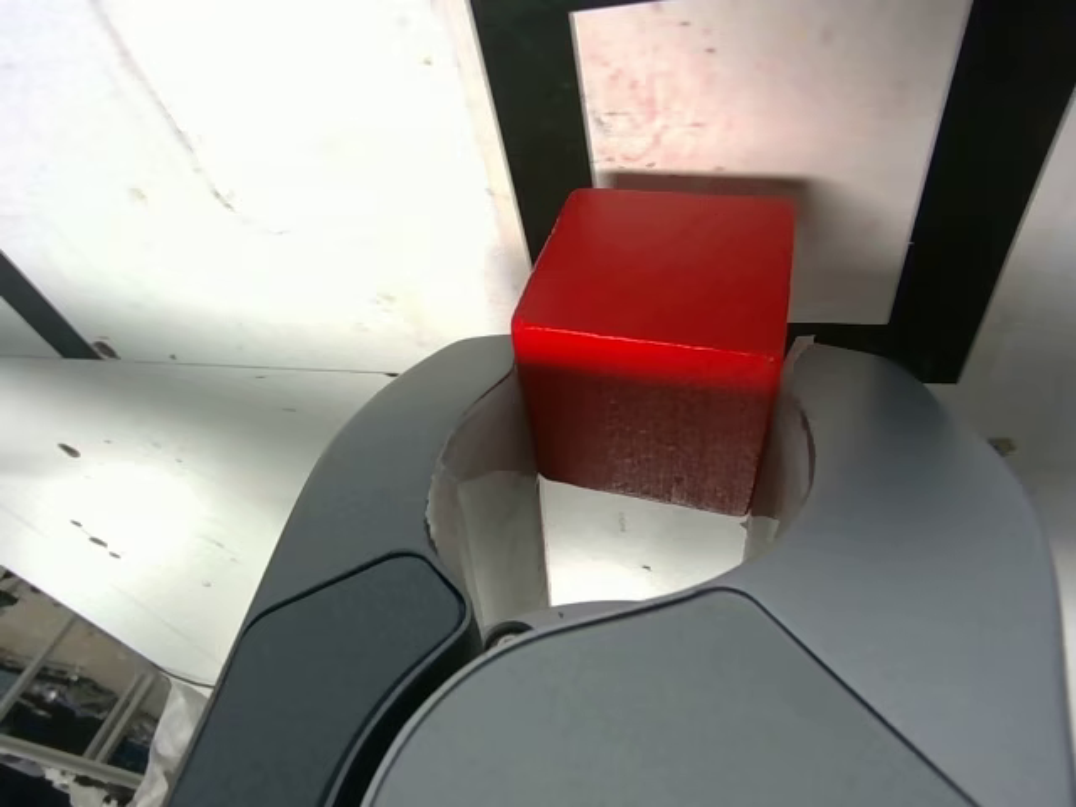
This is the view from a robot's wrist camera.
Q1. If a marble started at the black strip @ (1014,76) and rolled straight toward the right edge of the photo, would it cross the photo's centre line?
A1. no

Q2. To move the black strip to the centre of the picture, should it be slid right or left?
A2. left

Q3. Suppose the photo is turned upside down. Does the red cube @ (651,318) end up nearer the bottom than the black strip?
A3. no

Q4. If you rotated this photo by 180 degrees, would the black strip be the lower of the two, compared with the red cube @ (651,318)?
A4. yes

